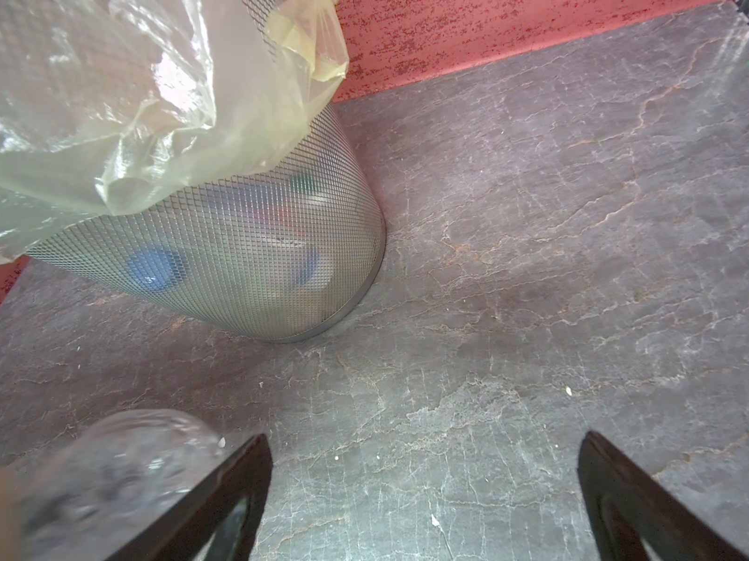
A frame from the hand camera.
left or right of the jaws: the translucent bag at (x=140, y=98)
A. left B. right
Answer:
A
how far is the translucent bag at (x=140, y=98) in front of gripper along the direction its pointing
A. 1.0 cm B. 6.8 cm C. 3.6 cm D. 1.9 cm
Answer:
B
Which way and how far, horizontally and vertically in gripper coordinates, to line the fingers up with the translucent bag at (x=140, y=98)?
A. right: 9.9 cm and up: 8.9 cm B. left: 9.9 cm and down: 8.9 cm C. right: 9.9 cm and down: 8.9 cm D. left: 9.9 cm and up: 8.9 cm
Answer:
D
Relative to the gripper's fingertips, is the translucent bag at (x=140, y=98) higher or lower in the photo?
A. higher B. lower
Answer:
A
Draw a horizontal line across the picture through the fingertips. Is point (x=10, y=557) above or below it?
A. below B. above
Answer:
A
